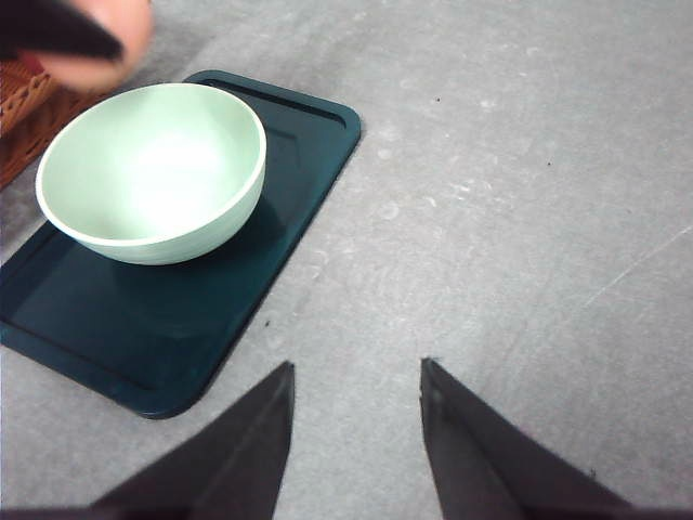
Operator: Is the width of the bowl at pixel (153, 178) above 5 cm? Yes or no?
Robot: yes
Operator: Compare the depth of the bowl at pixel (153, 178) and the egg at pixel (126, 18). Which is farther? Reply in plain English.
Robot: Between the egg at pixel (126, 18) and the bowl at pixel (153, 178), the one that lies farther from the camera is the bowl.
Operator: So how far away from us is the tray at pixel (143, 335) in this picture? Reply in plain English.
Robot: The tray at pixel (143, 335) sits 29.1 cm from the camera.
